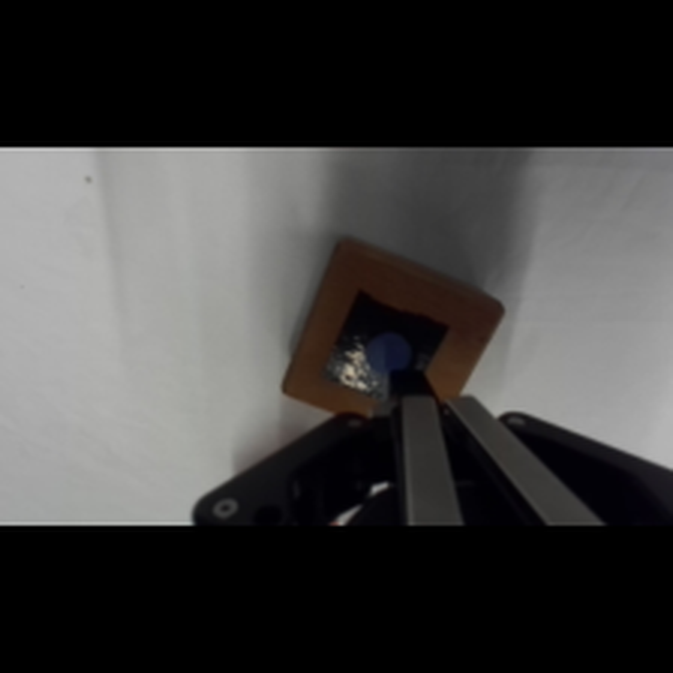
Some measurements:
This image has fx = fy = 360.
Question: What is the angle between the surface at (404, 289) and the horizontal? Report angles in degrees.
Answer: 4°

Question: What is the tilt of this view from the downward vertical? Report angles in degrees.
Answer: 18°

